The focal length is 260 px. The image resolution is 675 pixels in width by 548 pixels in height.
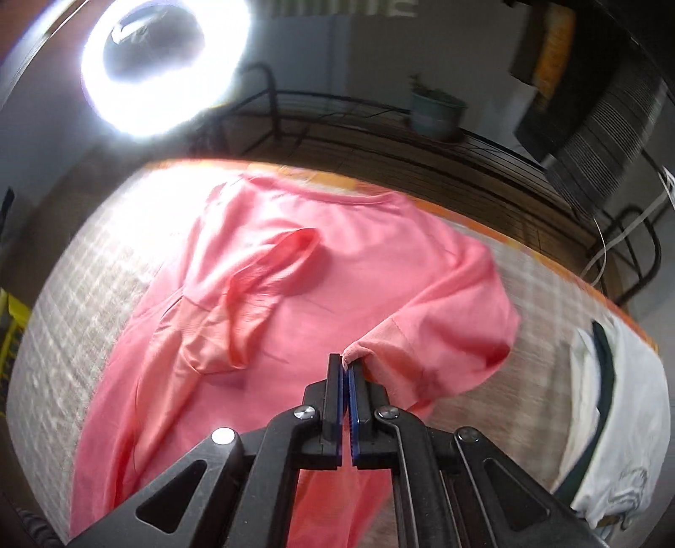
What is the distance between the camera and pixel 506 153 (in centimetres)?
58.0

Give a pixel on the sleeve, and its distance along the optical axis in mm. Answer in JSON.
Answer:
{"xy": [422, 337], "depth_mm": 143}

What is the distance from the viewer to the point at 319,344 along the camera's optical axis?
19.2 centimetres

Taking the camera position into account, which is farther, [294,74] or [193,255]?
[294,74]

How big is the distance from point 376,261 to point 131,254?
11.78 inches

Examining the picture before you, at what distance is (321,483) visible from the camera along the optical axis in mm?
135

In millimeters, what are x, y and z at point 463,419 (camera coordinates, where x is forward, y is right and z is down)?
(170, 98, 98)

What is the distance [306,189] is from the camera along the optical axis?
0.912 ft

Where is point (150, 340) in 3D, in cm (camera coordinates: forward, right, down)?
(18.7, -17.1, 4.2)

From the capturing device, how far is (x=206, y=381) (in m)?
0.174

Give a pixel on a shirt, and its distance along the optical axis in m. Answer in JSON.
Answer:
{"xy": [338, 270], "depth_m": 0.224}

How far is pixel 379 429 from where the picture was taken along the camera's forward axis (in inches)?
2.99

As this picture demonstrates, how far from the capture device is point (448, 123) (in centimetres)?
50.1

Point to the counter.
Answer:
(85,295)

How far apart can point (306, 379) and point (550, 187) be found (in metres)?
0.819

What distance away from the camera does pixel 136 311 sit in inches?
7.94

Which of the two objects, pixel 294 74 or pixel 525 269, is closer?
pixel 525 269

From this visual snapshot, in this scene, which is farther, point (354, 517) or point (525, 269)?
point (525, 269)

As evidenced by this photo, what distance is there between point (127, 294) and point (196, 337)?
0.131m

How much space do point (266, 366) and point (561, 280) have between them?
347 mm
